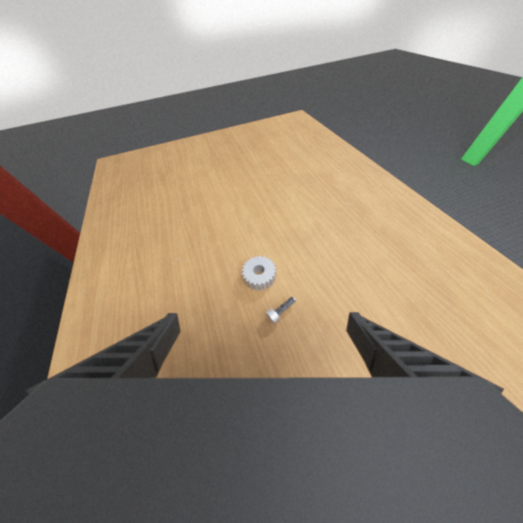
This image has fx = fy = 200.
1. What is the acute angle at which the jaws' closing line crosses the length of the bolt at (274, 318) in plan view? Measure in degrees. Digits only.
38
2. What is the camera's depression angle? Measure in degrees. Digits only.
55
